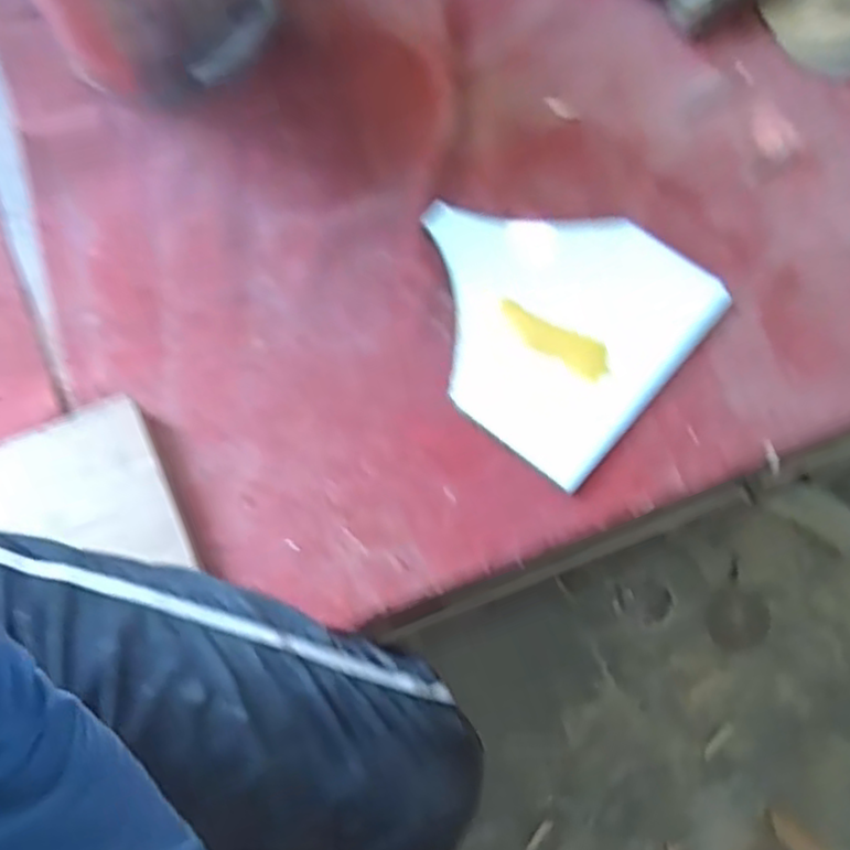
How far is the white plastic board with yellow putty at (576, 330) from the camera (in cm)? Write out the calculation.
Opposite edges: (423, 215), (656, 397)
True size ~ 20.7 cm
Size in pixels = sqrt((656 - 423)**2 + (397 - 215)**2) = 296 px
Focal length ~ 800 px
Distance = focal length * true size / size in pixels = 800 * 20.7 / 296 = 55.9 cm
